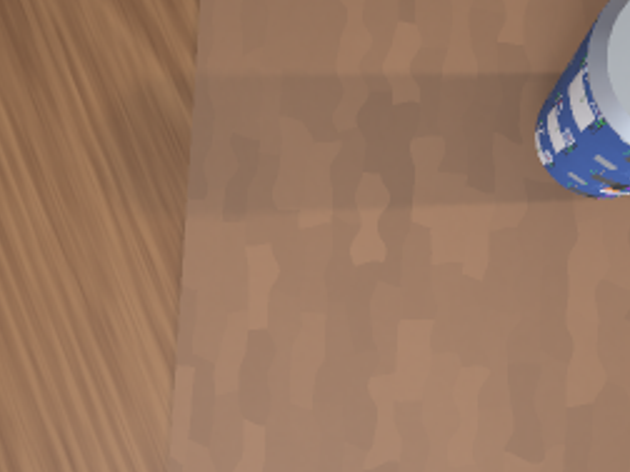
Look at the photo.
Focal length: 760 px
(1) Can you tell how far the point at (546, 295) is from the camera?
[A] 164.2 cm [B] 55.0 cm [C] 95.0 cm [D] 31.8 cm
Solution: D
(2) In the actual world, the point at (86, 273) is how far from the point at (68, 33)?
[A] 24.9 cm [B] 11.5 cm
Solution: B
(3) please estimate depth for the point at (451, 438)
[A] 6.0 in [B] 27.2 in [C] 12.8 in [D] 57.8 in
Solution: C
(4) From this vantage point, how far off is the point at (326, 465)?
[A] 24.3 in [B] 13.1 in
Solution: B
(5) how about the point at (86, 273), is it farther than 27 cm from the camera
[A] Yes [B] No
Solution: A
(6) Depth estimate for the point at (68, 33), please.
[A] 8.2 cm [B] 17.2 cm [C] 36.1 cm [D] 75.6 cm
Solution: C
